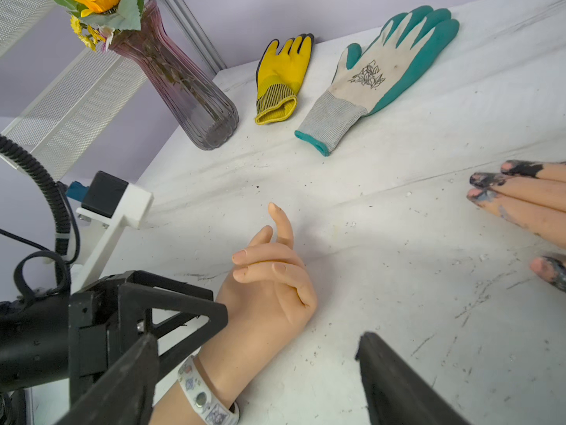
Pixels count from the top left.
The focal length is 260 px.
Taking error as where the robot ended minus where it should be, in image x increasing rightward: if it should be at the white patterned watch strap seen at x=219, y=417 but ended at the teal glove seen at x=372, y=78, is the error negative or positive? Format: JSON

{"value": "positive"}

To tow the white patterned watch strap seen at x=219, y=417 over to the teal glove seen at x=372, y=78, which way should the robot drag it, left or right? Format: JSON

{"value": "right"}

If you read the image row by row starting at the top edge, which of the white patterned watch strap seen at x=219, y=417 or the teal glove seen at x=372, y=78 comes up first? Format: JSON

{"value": "the teal glove"}

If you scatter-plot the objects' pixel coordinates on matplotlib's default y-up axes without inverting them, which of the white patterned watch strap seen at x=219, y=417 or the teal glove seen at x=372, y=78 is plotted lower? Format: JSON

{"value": "the teal glove"}

